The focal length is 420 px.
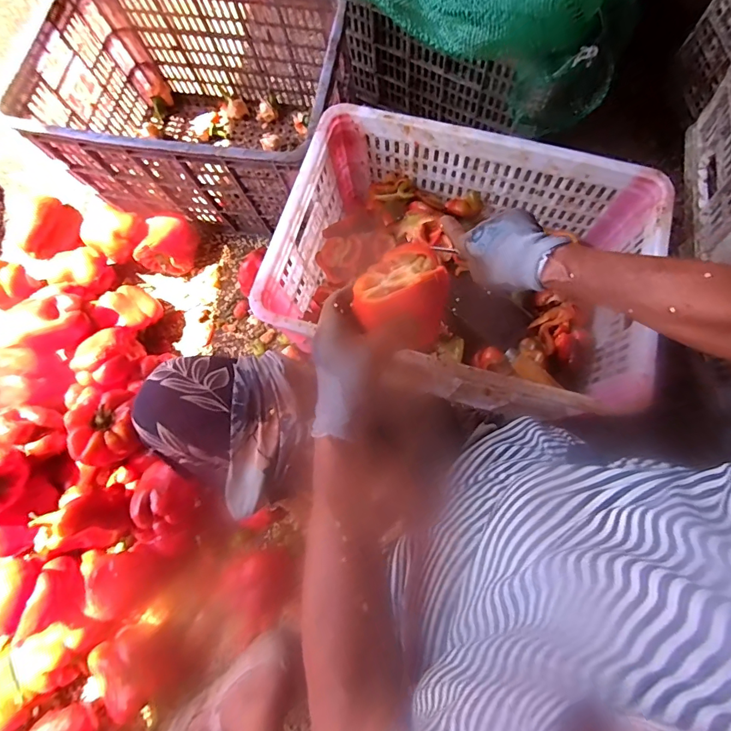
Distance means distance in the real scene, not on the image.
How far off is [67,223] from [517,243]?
0.94m

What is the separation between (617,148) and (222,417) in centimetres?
101.5

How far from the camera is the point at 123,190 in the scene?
827 mm

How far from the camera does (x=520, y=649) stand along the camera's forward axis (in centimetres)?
24.9

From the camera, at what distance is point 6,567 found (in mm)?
723

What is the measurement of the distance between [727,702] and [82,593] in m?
0.84

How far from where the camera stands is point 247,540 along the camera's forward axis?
791 mm

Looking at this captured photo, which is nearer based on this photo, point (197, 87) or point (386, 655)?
point (386, 655)

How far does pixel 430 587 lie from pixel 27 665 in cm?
66.4

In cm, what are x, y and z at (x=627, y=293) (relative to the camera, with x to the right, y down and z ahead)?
(24.4, -6.8, 36.8)

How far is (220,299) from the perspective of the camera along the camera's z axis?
893 mm

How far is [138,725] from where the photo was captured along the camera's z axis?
28.46 inches

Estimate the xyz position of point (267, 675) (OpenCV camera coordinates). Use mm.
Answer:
(-143, 463, 704)

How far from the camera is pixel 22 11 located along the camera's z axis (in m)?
1.10

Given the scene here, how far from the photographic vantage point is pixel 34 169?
40.44 inches

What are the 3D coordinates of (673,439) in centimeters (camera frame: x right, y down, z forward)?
(61.9, 14.2, 81.4)

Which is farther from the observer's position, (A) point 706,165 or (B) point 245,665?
(B) point 245,665

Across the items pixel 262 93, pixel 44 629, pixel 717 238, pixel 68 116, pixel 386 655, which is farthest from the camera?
pixel 262 93

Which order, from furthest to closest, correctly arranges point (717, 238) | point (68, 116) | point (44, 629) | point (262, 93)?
point (262, 93) → point (68, 116) → point (44, 629) → point (717, 238)

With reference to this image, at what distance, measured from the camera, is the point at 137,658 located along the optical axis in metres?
0.73

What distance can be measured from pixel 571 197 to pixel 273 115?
2.303 ft

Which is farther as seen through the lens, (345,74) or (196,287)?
(196,287)

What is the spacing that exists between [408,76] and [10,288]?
87.6 cm
